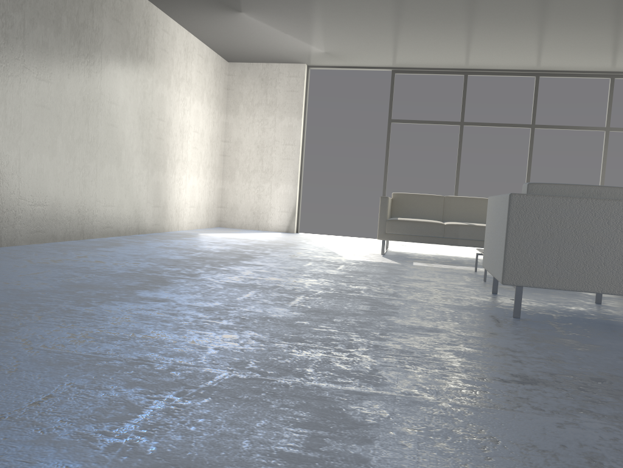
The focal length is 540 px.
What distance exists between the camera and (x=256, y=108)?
810 cm

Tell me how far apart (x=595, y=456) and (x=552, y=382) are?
0.50 m

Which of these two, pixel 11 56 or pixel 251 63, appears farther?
pixel 251 63

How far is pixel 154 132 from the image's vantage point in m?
6.10

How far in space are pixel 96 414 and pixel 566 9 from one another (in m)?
5.60

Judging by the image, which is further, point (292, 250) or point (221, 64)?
point (221, 64)

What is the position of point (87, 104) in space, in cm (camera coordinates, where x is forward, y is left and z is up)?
(484, 201, 116)

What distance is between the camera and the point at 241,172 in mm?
8199

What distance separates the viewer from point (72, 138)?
467cm

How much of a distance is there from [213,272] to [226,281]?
363mm

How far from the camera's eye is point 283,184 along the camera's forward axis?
8.08m

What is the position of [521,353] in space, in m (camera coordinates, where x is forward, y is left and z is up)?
(1.93, -0.75, -0.43)

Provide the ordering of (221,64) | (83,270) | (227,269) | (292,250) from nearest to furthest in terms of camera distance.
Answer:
(83,270) → (227,269) → (292,250) → (221,64)

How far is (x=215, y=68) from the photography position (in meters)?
7.67

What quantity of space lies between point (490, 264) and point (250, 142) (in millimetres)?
5702

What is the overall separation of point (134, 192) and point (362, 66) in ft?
12.8

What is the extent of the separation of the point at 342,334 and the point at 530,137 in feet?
21.3

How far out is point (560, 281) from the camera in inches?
99.3

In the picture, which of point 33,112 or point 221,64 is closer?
point 33,112

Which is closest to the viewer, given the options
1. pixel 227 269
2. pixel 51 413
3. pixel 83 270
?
pixel 51 413

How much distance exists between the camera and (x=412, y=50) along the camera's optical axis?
6891mm

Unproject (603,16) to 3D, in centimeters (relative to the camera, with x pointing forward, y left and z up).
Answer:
(531, -288, 214)

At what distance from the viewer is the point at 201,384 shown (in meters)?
1.39
